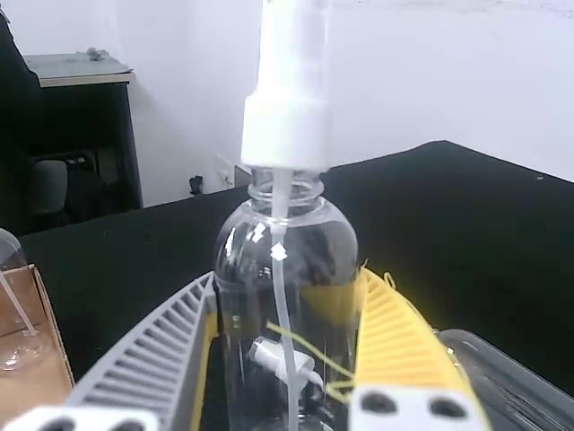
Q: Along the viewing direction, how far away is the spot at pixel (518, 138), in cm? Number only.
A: 69.7
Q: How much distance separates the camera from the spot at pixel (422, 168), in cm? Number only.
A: 67.2
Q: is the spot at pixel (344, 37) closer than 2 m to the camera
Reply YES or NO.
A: YES
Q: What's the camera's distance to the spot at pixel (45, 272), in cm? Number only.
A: 38.3
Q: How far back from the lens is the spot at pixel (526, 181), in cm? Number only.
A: 63.0
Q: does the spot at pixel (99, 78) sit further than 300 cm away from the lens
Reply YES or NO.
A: NO
